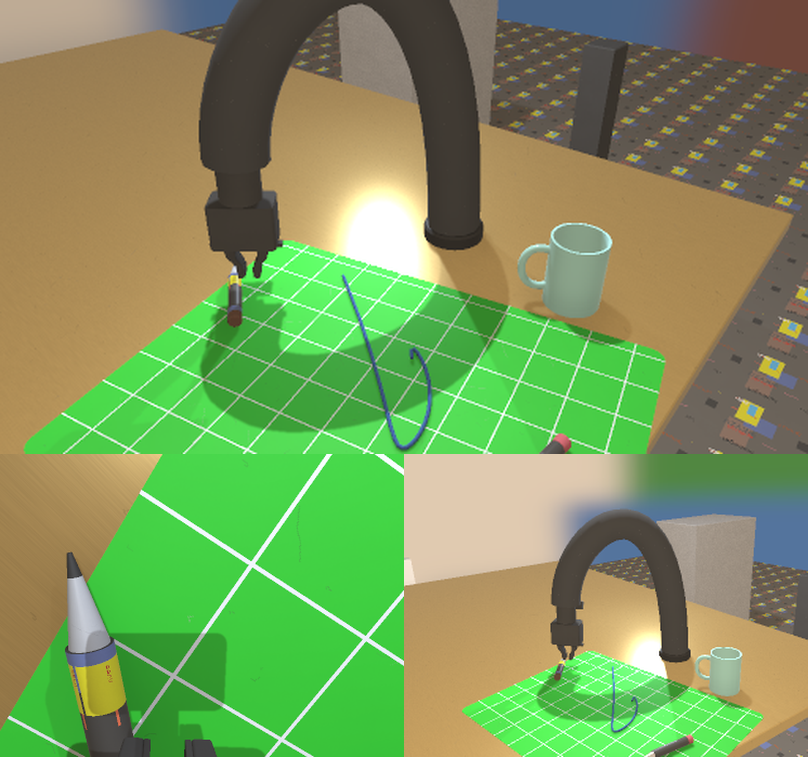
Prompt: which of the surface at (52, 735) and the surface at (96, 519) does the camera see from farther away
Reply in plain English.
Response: In this photo, of the surface at (52, 735) and the surface at (96, 519), the more distant one is the surface at (52, 735).

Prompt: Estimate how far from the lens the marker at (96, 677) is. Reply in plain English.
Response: The scene depth at the marker at (96, 677) is 142mm.

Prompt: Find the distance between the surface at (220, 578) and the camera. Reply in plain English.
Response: From the look of it, the surface at (220, 578) is 153mm from the camera.

